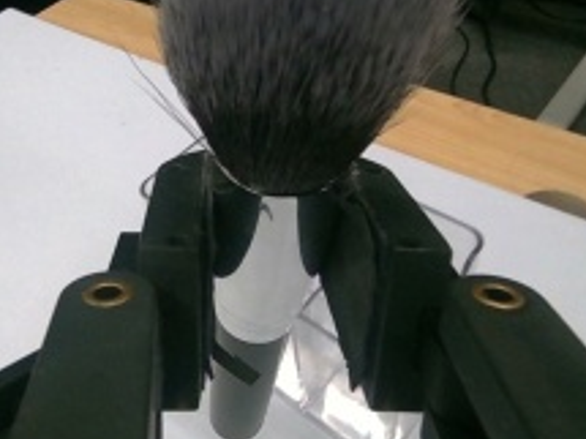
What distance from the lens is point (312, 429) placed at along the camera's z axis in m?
0.281

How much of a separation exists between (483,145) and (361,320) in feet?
1.224

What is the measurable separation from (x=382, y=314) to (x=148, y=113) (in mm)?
402

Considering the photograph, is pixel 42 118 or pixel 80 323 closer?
pixel 80 323

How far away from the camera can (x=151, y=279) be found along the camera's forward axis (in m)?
0.076

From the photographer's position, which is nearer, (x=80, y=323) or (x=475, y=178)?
(x=80, y=323)

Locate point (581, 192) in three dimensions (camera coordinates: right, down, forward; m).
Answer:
(0.183, -0.018, 0.401)

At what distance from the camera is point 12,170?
414 mm

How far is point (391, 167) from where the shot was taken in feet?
1.301

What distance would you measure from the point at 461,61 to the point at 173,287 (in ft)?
5.597

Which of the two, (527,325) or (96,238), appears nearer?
(527,325)

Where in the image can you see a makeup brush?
[287,121]

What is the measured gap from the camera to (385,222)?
8.4 cm

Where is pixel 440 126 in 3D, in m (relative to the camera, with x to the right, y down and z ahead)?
(0.106, -0.069, 0.448)

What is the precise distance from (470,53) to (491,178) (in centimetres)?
139.1

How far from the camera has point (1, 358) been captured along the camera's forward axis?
310mm

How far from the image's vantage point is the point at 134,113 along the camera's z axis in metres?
0.453

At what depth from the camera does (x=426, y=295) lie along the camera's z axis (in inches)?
3.19
